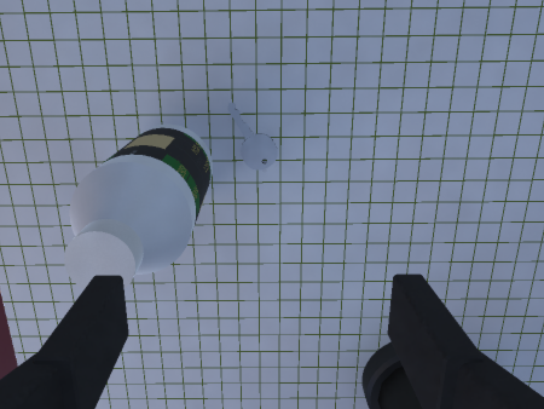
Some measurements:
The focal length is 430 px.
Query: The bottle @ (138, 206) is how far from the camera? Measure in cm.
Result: 19.7 centimetres
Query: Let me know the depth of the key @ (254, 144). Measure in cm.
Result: 31.0 centimetres
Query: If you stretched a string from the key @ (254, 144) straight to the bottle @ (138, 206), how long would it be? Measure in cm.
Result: 13.2 centimetres
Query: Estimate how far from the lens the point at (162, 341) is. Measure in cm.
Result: 37.5 centimetres
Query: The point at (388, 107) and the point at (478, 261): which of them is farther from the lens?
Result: the point at (478, 261)
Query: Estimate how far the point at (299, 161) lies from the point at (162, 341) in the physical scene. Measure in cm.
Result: 19.9 centimetres
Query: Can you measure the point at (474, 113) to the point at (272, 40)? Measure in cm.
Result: 15.4 centimetres
